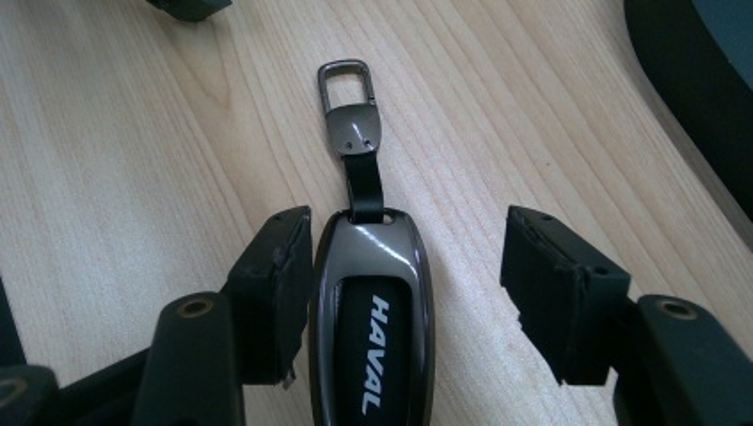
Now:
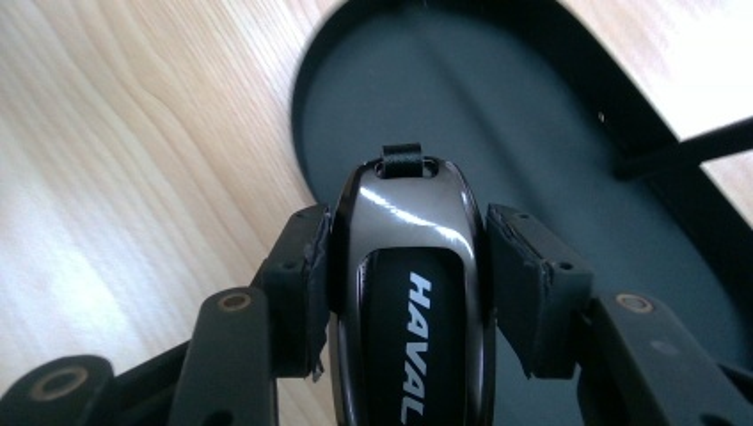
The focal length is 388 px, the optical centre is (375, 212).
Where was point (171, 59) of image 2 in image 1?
out of view
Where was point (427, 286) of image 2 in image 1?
moved
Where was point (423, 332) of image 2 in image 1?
moved
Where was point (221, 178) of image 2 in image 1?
[531, 33]
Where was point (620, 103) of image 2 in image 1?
out of view
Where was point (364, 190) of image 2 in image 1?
moved
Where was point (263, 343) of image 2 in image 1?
on the gripper
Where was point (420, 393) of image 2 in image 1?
moved
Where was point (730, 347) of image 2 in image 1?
out of view
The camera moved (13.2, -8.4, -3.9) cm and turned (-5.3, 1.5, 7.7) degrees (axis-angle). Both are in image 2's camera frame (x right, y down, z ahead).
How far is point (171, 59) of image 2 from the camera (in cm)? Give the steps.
Match in image 1: out of view, so can't triangulate
Depth by eye: about 20.6 cm
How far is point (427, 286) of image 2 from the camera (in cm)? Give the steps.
Match in image 1: it moved, so can't triangulate
Depth by eye: about 8.6 cm
